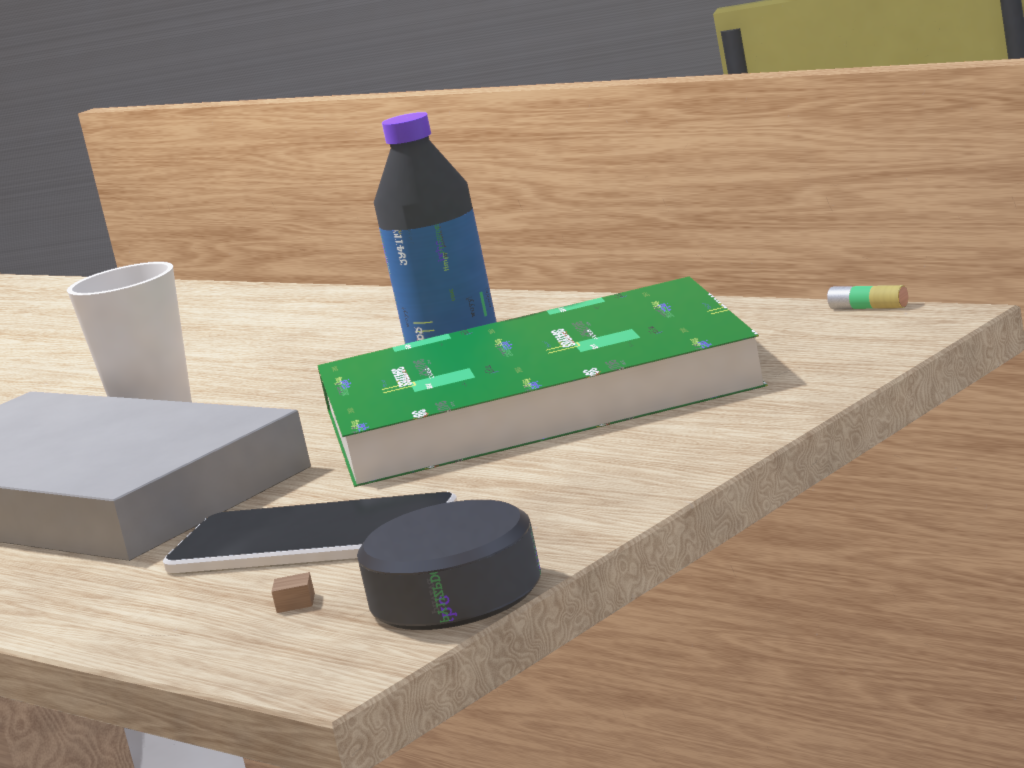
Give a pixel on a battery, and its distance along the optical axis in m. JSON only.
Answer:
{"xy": [867, 297], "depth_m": 1.435}

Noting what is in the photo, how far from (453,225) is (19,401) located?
0.31m

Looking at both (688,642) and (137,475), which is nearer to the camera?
(137,475)

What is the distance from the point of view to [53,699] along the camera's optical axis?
1.15 metres

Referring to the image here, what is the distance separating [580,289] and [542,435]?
0.62m

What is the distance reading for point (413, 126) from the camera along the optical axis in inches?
57.89

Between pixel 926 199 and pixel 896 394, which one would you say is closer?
pixel 896 394

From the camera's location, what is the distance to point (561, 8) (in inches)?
143.10

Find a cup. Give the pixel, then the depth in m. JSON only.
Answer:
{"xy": [134, 331], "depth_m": 1.464}

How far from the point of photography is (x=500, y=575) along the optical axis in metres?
1.07

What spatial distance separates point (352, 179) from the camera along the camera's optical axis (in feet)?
6.81

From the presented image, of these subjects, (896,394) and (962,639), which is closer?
(896,394)

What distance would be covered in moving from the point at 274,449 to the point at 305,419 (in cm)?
12.3

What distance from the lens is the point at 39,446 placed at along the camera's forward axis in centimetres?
138.5

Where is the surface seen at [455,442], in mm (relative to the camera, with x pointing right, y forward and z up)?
(-32, 1311, -33)

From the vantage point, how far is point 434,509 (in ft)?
3.72

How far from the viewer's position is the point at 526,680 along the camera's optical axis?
84.72 inches

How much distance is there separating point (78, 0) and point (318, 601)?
2857 millimetres

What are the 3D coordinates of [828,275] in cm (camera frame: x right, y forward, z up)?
(24.1, 174.9, 8.3)
